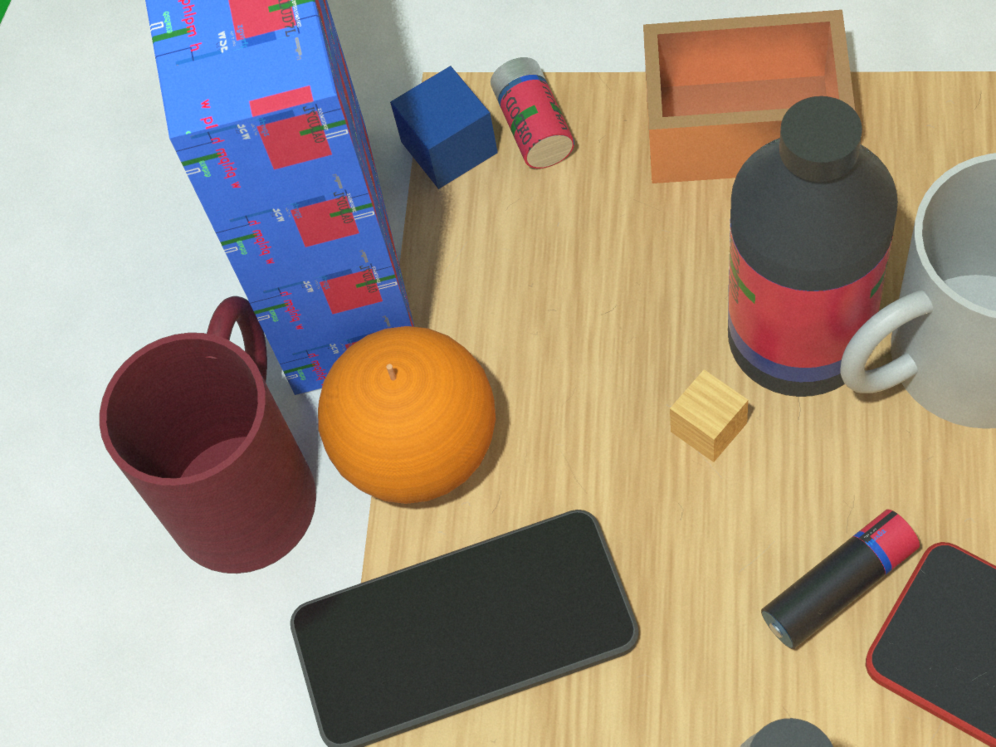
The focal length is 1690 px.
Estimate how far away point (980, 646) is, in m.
0.693
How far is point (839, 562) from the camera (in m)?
0.703
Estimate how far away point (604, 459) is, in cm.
75.8
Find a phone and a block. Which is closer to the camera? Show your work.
Phone: at (462, 630), depth ≈ 72.0 cm
Block: at (444, 127), depth ≈ 80.6 cm
Depths: 72.0 < 80.6
Answer: phone
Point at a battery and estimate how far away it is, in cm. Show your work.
Pixel: (532, 113)
Edge pixels: (508, 60), (555, 163)
Apparent span = √((555 - 508)² + (163 - 60)²) = 113 px
True span ≈ 5.6 cm
Depth = focal length × true span / apparent span = 1690 × 5.6 / 113 = 83.8 cm
